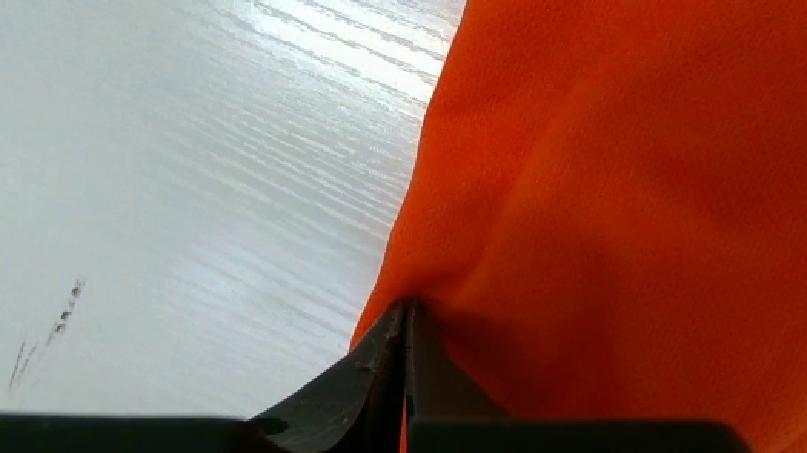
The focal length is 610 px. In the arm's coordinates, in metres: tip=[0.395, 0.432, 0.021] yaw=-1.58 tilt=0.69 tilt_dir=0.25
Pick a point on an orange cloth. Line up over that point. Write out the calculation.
Orange cloth: pixel (654, 221)
Where the gripper would land: (406, 317)
Error right in the picture ≈ 0.056 m
Error up in the picture ≈ 0.028 m
Picture right, in the arm's axes = (cos(yaw), sin(yaw)) = (cos(-1.58), sin(-1.58)) = (-0.009, -1.000)
Picture up, in the arm's axes = (-sin(yaw), cos(yaw)) = (1.000, -0.009)
Move = error right × picture right + error up × picture up = 0.056 × (-0.009, -1.000) + 0.028 × (1.000, -0.009) = (0.027, -0.056) m
Goal = tip + move = (0.395, 0.432) + (0.027, -0.056) = (0.422, 0.376) m
Length of the move = √(0.027² + (-0.056)²) = 0.062 m
Lined up to begin with (within 0.02 m)? 0.062 ≥ 0.02, so no
